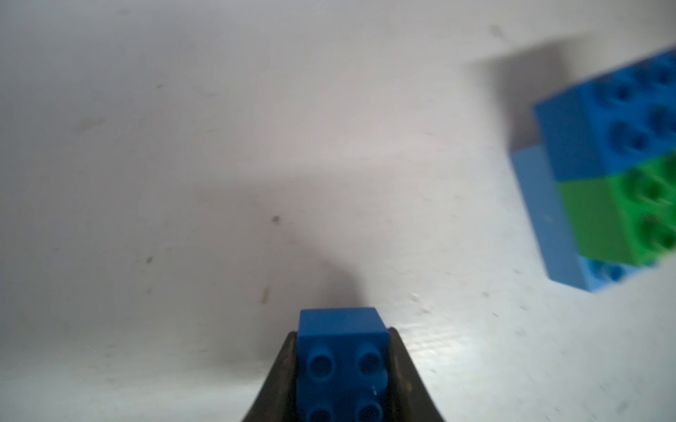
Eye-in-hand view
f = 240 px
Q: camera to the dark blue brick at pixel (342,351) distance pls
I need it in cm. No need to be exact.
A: 8 cm
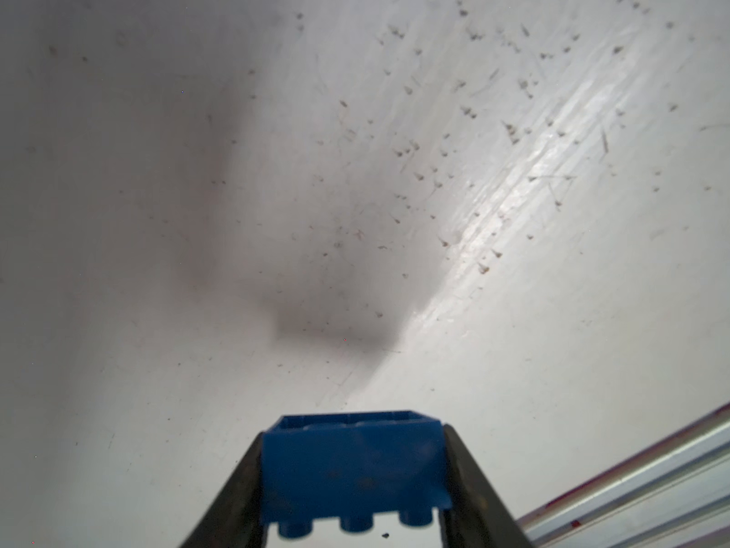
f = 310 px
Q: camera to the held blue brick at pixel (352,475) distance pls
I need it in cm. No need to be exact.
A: 7 cm
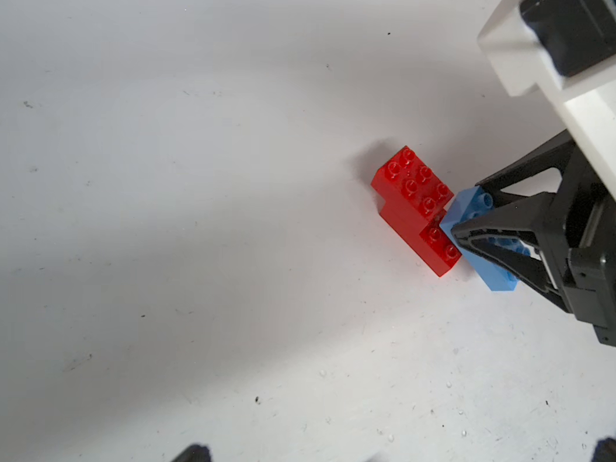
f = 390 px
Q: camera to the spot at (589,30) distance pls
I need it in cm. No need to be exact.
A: 11 cm
